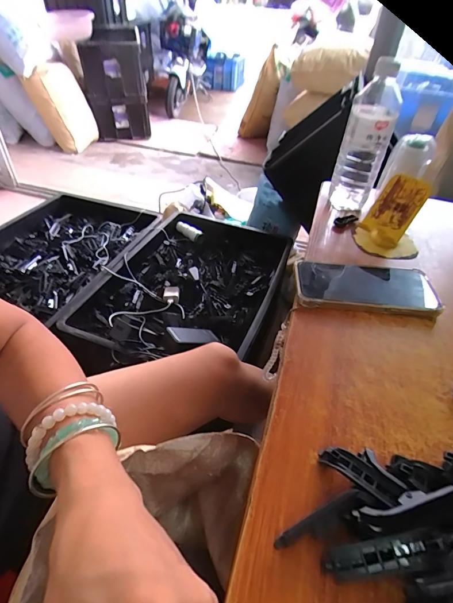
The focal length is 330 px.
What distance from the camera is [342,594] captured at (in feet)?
0.67

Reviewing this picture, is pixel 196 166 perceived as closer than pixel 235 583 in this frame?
No

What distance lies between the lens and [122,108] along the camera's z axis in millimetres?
2434

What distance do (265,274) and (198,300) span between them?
22.3 cm

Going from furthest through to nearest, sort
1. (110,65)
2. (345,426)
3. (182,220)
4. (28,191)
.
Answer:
1. (110,65)
2. (28,191)
3. (182,220)
4. (345,426)

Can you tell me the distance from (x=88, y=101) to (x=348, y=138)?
2513 mm

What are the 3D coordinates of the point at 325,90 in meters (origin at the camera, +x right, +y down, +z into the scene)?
(0.516, -1.099, 1.737)

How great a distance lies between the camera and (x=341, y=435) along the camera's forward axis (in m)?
0.28

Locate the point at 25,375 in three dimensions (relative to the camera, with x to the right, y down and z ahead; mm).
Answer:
(-152, 56, 251)

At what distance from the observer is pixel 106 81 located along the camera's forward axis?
7.682 feet

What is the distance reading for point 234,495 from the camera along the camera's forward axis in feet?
1.10

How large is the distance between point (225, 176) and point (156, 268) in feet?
4.52

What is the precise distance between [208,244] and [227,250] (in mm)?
74

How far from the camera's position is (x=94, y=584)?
0.429 ft

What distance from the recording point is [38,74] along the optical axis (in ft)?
7.01

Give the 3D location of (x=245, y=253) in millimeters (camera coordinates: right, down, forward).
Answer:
(61, -151, 1050)

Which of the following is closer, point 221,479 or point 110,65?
point 221,479

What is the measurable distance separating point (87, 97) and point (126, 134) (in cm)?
33.6

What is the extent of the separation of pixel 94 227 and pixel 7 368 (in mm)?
942

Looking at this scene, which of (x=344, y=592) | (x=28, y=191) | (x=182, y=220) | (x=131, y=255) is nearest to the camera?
(x=344, y=592)

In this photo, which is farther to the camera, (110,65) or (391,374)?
(110,65)

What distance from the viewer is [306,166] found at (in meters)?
0.97

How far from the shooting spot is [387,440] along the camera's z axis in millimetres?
281
